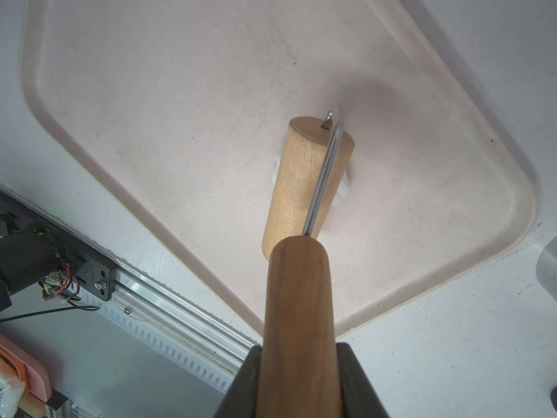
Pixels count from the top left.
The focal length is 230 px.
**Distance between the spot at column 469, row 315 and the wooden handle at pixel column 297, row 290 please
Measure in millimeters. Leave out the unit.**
204

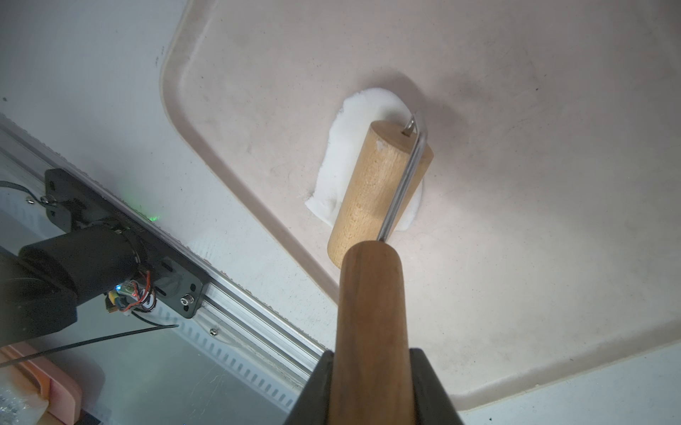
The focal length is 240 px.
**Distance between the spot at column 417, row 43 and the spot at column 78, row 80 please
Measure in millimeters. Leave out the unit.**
306

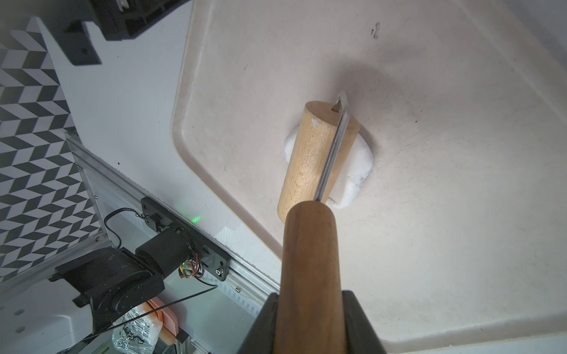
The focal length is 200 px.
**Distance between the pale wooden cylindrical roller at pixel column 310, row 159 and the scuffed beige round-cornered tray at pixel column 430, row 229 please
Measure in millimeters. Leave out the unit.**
130

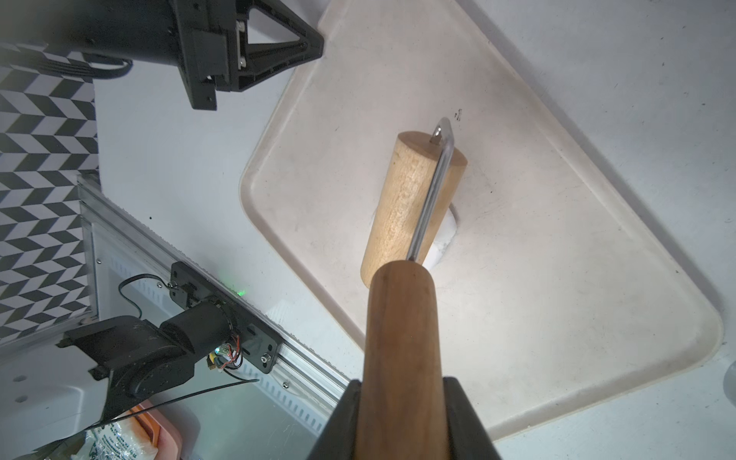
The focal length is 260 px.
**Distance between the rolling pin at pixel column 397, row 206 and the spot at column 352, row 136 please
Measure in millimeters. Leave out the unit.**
130

